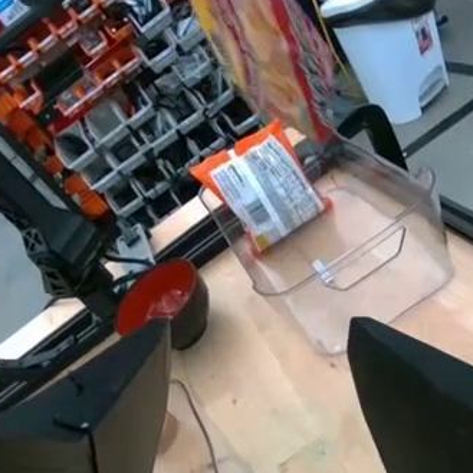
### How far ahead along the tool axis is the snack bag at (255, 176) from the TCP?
About 16.5 in.

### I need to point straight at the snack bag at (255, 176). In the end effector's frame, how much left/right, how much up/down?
Right 1.4 in, down 1.7 in.

